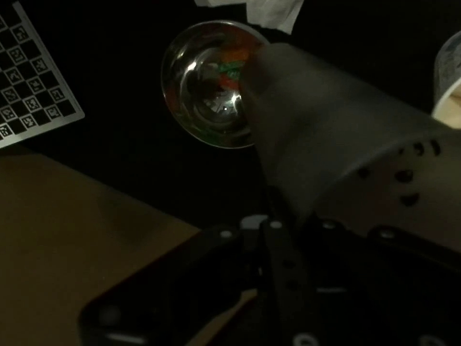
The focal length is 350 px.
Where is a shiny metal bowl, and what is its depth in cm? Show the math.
Location: (207, 53)
Edge pixels: (201, 141), (220, 21)
Span in the image = sqrt((220 - 201)^2 + (141 - 21)^2) = 121 px
True span: about 11.6 cm
Depth = focal length * true span / span in the image = 350 * 11.6 / 121 = 33.6 cm
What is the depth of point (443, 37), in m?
0.295
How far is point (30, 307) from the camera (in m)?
0.399
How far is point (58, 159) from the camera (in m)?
0.555
